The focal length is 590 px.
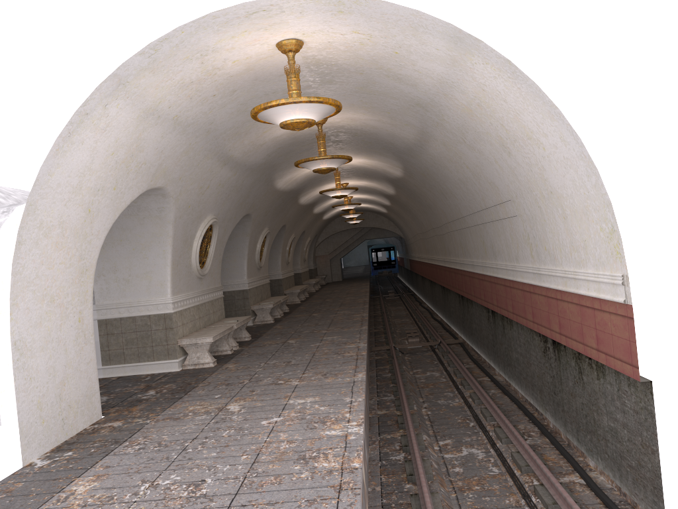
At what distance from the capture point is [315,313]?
17322 millimetres

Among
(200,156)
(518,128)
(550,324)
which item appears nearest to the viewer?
(518,128)

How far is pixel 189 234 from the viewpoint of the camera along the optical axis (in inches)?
410

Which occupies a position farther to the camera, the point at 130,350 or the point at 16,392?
the point at 130,350

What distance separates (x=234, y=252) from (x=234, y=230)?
73cm

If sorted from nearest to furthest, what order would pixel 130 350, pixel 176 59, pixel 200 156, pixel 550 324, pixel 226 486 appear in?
1. pixel 226 486
2. pixel 176 59
3. pixel 550 324
4. pixel 200 156
5. pixel 130 350

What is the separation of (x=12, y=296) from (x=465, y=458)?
5633 millimetres

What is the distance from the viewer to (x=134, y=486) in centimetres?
462

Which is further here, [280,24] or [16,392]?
[280,24]

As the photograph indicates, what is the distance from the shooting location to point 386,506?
6178 mm

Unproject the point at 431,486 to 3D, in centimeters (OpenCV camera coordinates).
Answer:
(103, 259, 655)

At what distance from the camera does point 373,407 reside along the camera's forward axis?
33.2ft

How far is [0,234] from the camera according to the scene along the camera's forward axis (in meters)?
7.44

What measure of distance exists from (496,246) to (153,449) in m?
6.76

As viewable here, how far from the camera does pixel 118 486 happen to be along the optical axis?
4.67m

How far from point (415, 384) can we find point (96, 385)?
685 centimetres

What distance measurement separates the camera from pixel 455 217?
44.3 ft

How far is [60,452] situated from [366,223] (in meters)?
28.9

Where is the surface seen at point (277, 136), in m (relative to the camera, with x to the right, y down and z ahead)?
(-1.10, -2.12, 10.57)

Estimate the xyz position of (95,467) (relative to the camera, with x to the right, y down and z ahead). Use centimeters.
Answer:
(-216, 188, 519)

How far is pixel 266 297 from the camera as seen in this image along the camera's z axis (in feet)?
59.9

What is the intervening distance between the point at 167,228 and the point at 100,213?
2.56 m

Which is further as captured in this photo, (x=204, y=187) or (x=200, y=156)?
(x=204, y=187)
